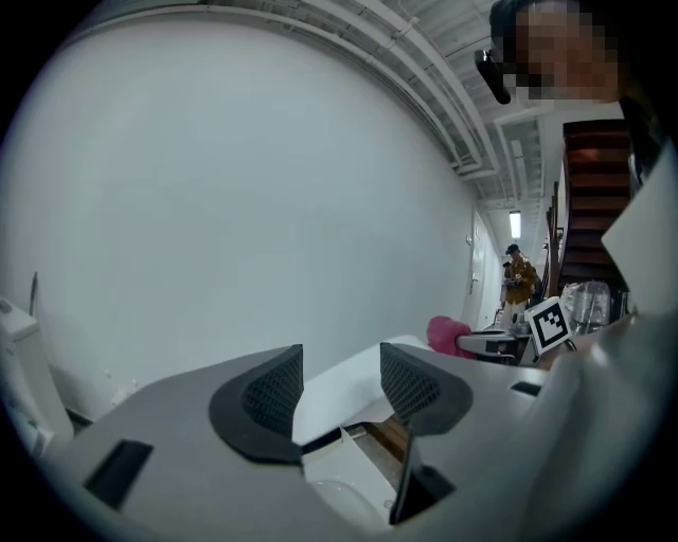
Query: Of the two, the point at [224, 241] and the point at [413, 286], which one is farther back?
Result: the point at [413, 286]
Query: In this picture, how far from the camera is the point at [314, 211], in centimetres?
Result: 64.3 centimetres
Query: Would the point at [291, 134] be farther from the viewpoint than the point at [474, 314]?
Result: nope
